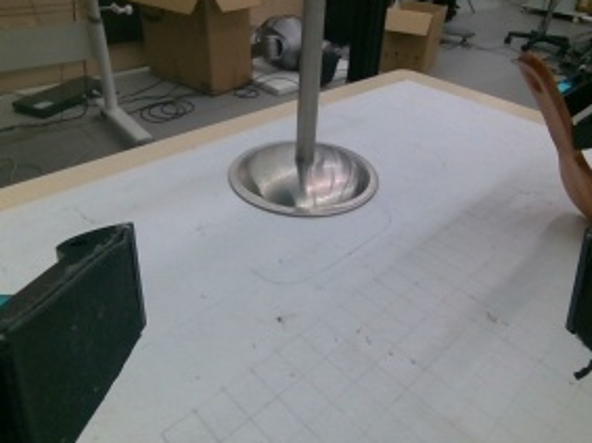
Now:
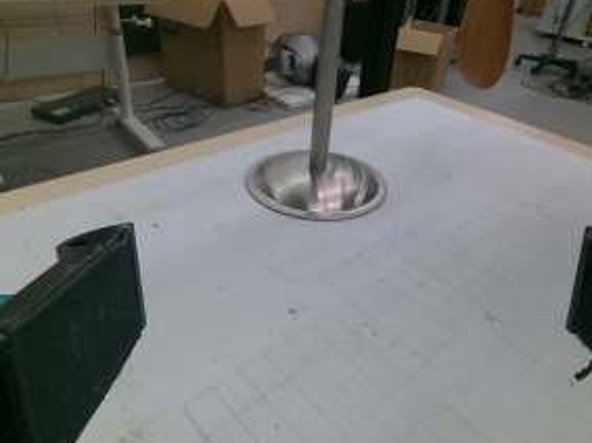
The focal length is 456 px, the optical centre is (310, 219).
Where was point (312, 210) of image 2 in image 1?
[300, 205]
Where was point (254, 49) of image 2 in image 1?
[239, 34]
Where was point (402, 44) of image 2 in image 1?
[391, 25]
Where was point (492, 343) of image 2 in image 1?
[495, 346]
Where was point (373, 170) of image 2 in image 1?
[363, 160]
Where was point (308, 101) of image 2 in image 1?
[297, 86]
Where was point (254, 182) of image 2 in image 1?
[238, 178]
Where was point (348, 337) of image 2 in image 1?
[340, 346]
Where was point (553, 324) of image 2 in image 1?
[557, 323]
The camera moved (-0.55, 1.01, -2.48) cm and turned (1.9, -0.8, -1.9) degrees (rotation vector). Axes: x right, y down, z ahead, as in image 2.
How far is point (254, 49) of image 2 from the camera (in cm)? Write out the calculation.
Same point in image 1: (239, 34)
Lens distortion: small
Corrected for the turn = (239, 34) rotated by (-1.9, 0.8, 1.9) degrees = (252, 50)
Shift in x = 252 − 254 = -2 px, too small to triangulate
Estimated depth ≈ 239.4 cm
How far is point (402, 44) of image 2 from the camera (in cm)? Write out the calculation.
Same point in image 1: (391, 25)
Lens distortion: small
Corrected for the turn = (391, 25) rotated by (-1.9, 0.8, 1.9) degrees = (403, 45)
Shift in x = 403 − 402 = 1 px, too small to triangulate
Estimated depth ≈ 269.9 cm
